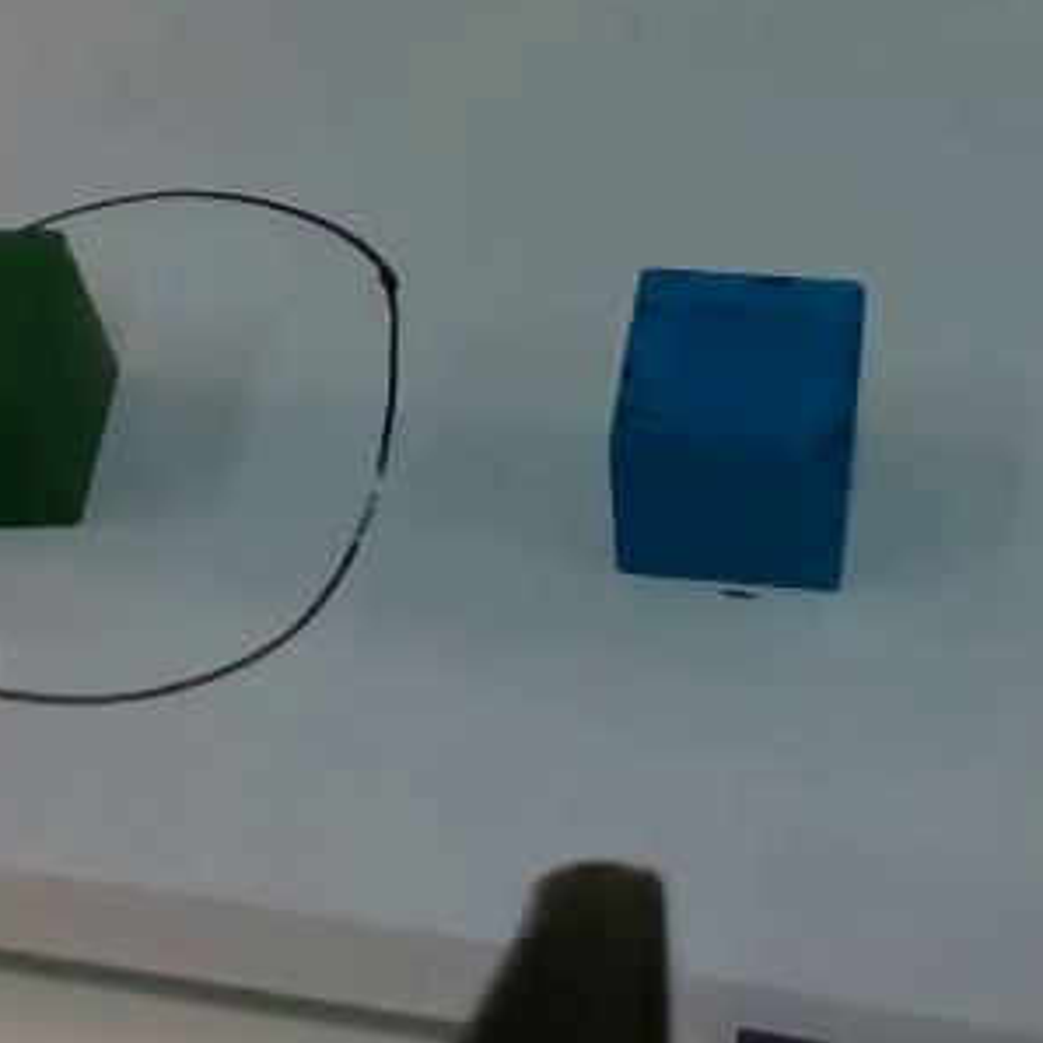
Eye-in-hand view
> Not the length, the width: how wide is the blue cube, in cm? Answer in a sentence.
The true width of the blue cube is 5 cm.
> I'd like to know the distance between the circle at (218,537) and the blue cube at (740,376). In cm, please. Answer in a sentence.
Between the circle at (218,537) and the blue cube at (740,376), the distance is 13 cm.
